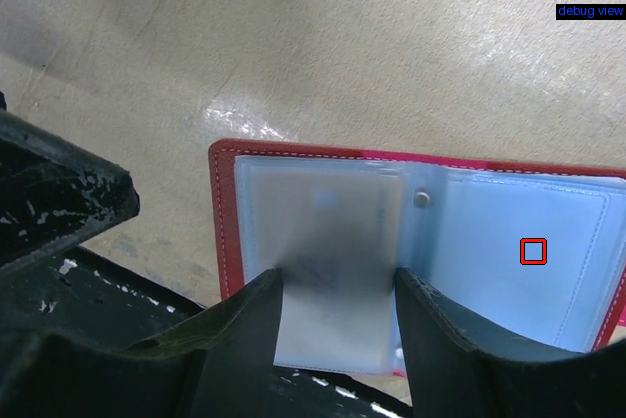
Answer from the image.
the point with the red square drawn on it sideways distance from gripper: 2.8 inches right
